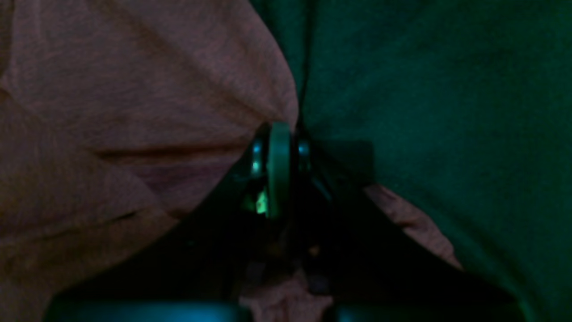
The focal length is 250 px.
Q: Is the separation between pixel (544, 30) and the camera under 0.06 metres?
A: Nope.
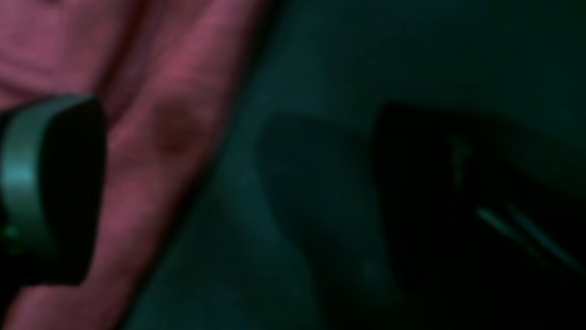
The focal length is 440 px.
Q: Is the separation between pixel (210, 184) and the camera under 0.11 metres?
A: Nope.
